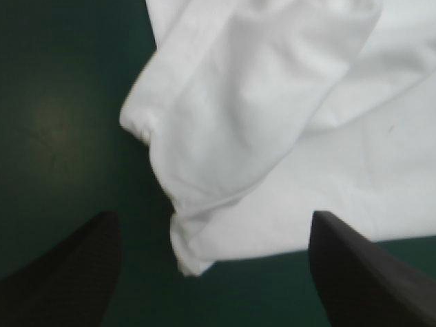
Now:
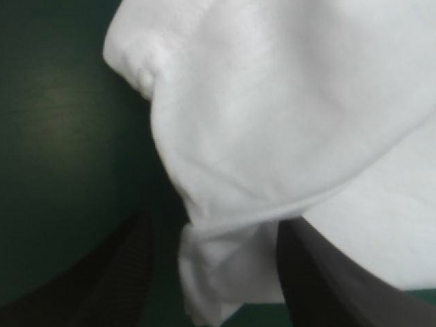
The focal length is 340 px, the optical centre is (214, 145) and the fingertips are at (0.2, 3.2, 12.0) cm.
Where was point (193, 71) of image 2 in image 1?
[172, 129]
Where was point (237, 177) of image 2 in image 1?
[200, 185]
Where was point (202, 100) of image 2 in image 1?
[178, 144]
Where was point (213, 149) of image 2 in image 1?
[186, 171]
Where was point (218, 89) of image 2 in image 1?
[186, 138]
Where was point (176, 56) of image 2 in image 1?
[162, 121]
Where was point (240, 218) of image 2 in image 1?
[202, 207]
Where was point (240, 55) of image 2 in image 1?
[197, 118]
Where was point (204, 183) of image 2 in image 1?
[182, 189]
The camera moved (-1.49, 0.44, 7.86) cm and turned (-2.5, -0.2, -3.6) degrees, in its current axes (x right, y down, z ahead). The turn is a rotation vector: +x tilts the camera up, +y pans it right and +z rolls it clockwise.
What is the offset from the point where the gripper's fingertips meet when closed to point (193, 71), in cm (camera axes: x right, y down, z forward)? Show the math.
Same point in image 1: (172, 129)
Lens distortion: small
With the camera's turn undone = (172, 129) rotated by (2.5, 0.2, 3.6) degrees = (175, 112)
Disparity in y = 112 - 71 = 41 px
Pixels from centre = 112 - 145 = -33 px
Depth = (focal length * move down - pixels from centre * move ahead) / disparity = (340 * 0.44 - (-33) * 7.86) / 41 = (149.6 - (-259.38)) / 41 = 408.98 / 41 = 10.0 cm
Right of the camera = (x - centre x) * depth / focal length = (193 - 214) * 10.0 / 340 = -0.6 cm
Down from the camera = (y - centre y) * depth / focal length = (71 - 145) * 10.0 / 340 = -2.2 cm
From the fingertips = (right, down, depth) - fingertips = (-0.6, -2.2, 10.0) - (0.2, 3.2, 12.0) = (-0.8, -5.4, -2.0) cm
Between the fingers? no
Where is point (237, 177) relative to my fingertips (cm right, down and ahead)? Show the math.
Same point in image 1: (200, 185)
Lens distortion: small
With the camera's turn undone = (200, 185) rotated by (2.5, 0.2, 3.6) degrees = (199, 169)
Disparity in x = 199 - 237 = -38 px
Pixels from centre = 199 - 214 = -15 px
Depth = (focal length * move right - pixels from centre * move ahead) / disparity = (340 * (-1.49) - (-15) * 7.86) / (-38) = (-506.6 - (-117.9)) / (-38) = -388.7 / (-38) = 10.2 cm
Right of the camera = (x - centre x) * depth / focal length = (237 - 214) * 10.2 / 340 = 0.7 cm
Down from the camera = (y - centre y) * depth / focal length = (177 - 145) * 10.2 / 340 = 1.0 cm
From the fingertips = (right, down, depth) - fingertips = (0.7, 1.0, 10.2) - (0.2, 3.2, 12.0) = (0.5, -2.2, -1.8) cm
Between the fingers? no
